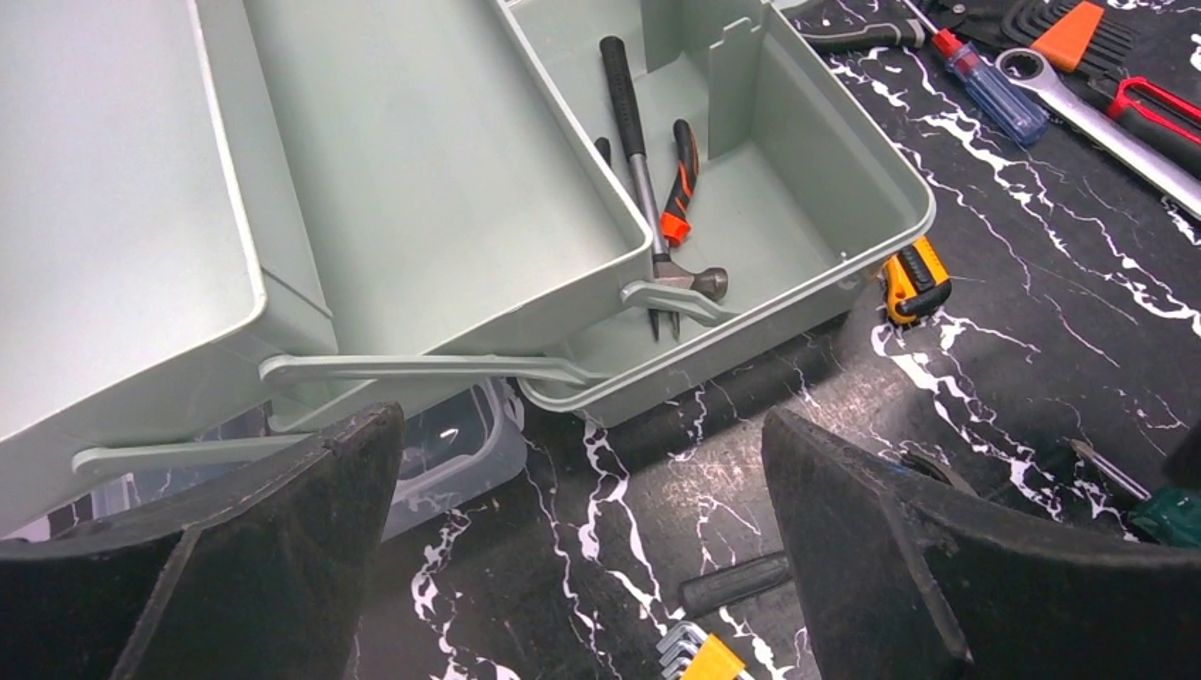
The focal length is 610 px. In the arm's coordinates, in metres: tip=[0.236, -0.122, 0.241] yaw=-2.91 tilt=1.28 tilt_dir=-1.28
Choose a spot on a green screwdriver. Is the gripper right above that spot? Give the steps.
Green screwdriver: pixel (1164, 513)
Going straight down, the gripper lands at: (658, 525)
Gap right in the picture ≈ 0.247 m
Gap up in the picture ≈ -0.002 m
Picture right, in the arm's axes = (cos(yaw), sin(yaw)) = (cos(-2.91), sin(-2.91)) = (-0.973, -0.230)
Picture up, in the arm's axes = (-sin(yaw), cos(yaw)) = (0.230, -0.973)
Move = gap right × picture right + gap up × picture up = 0.247 × (-0.973, -0.230) + (-0.002) × (0.230, -0.973) = (-0.241, -0.055) m
Goal = tip + move = (0.236, -0.122) + (-0.241, -0.055) = (-0.005, -0.177) m
Length of the move = √((-0.241)² + (-0.055)²) = 0.247 m
Lined up (within 0.02 m)? 0.247 ≥ 0.02, so no
